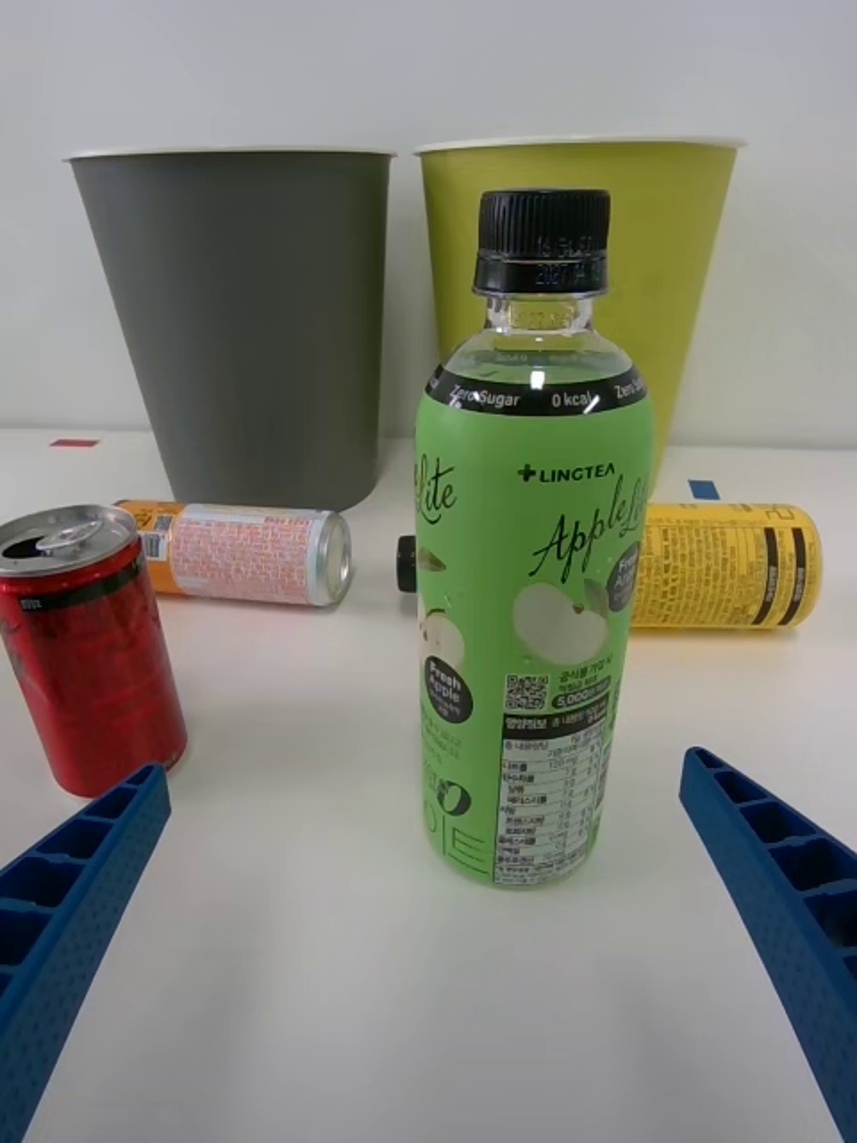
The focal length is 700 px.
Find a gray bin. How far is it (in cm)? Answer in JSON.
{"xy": [240, 313], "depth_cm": 40.4}
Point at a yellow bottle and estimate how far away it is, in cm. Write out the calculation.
Position in the image: (715, 563)
Edges: (727, 504), (727, 631)
Apparent span = 631 − 504 = 127 px
True span ≈ 6.3 cm
Depth = focal length × true span ÷ apparent span = 700 × 6.3 ÷ 127 = 34.7 cm
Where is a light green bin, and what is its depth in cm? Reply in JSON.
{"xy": [659, 270], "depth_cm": 40.4}
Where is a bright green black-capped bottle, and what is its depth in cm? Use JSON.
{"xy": [520, 608], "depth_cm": 17.6}
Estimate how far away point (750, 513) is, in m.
0.341
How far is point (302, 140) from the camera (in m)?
0.519
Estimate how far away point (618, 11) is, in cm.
46.0
